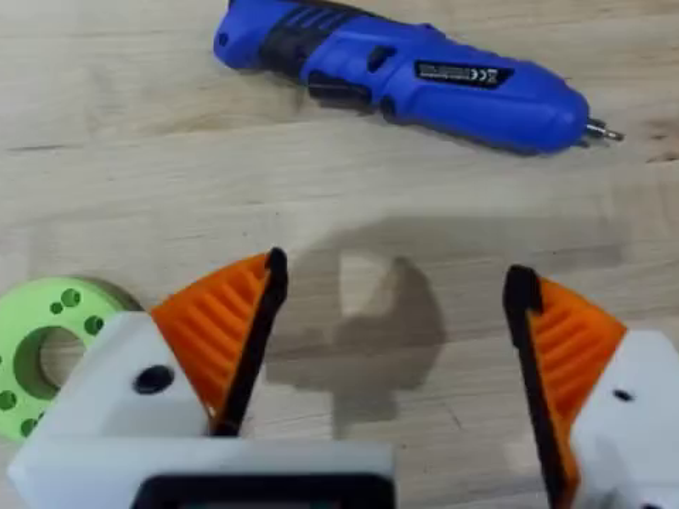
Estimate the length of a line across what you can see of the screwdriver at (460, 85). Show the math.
True size ≈ 21.6 cm
Edge pixels: (218, 25), (600, 121)
Apparent size = √((600 - 218)² + (121 - 25)²) = 394 px
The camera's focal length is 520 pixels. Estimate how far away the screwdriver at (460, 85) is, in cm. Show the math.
Distance = focal length · true size / apparent size = 520 · 21.6 / 394 = 28.5 cm
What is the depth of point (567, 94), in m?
0.269
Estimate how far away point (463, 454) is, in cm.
29.1
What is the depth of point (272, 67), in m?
0.287
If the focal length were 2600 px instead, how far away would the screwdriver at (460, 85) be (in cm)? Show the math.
Distance = focal length · true size / apparent size = 2600 · 21.6 / 394 = 142.5 cm
